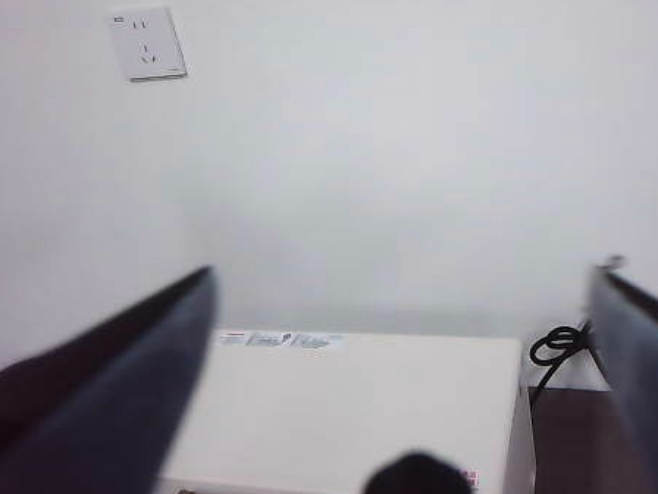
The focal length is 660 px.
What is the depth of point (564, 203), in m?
0.780
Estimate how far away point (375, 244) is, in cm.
85.5
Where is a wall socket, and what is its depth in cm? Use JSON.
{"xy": [143, 31], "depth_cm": 79.9}
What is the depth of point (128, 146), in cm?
87.0
